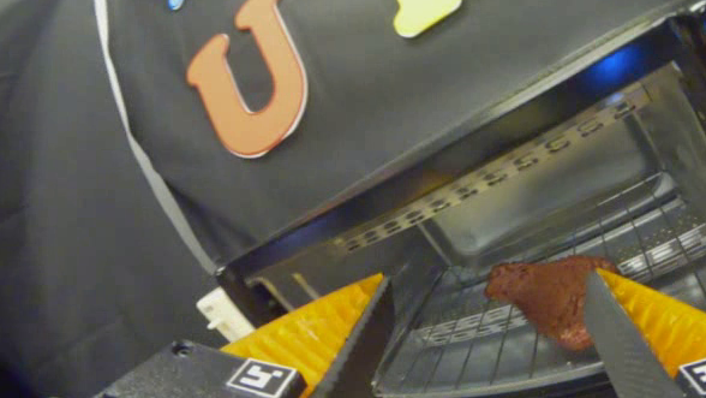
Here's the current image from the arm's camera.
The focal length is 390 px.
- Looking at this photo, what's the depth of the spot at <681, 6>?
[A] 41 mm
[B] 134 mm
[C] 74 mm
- C
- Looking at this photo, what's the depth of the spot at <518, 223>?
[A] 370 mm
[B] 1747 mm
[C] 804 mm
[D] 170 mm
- A
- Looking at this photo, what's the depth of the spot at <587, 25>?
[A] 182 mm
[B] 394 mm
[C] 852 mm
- B
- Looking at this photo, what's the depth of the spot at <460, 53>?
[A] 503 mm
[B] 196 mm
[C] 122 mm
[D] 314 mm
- A
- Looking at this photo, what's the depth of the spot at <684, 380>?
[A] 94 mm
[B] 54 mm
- B
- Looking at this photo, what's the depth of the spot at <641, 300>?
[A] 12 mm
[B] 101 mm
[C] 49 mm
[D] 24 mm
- B
